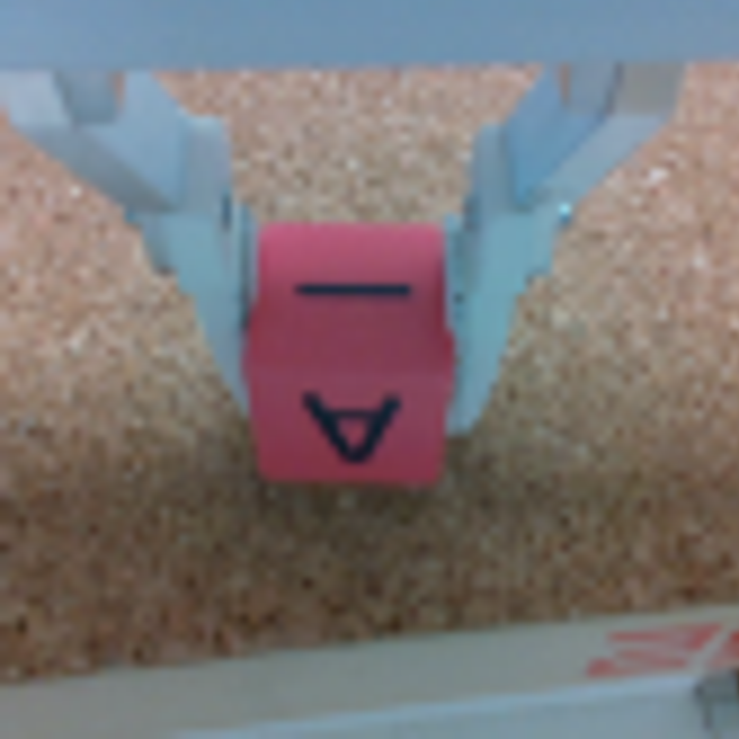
Prompt: So which is further, the pink block at (x=360, y=360) or the spot at (x=645, y=182)?
Response: the spot at (x=645, y=182)

Prompt: I want to know how far the spot at (x=360, y=182) is from the spot at (x=351, y=298). Round it.
Response: approximately 8 centimeters

Prompt: Tell me the distance between the camera and the spot at (x=75, y=716). Round it.
Response: approximately 18 centimeters

Prompt: The spot at (x=351, y=298) vs the spot at (x=360, y=182): is the first one nearer the camera?
Response: yes

Prompt: From the camera, how far is the spot at (x=716, y=609)? Round it.
Response: approximately 18 centimeters

Prompt: How far does the camera sit from the spot at (x=333, y=316)? Round it.
Response: approximately 17 centimeters

Prompt: The pink block at (x=360, y=360) from the spot at (x=333, y=316), distance? Round it.
Response: approximately 1 centimeter

